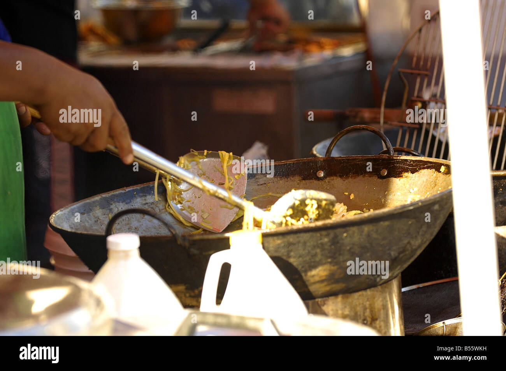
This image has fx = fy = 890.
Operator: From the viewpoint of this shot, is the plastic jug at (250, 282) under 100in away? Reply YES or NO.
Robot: YES
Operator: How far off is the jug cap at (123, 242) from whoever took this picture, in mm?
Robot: About 1148mm from the camera.
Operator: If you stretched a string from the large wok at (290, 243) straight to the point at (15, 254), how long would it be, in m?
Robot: Around 0.699m.
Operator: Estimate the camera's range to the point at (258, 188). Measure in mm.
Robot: About 1717mm from the camera.
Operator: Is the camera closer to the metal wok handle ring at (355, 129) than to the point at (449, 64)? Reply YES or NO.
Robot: NO
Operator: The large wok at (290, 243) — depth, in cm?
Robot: 127.6cm, roughly.
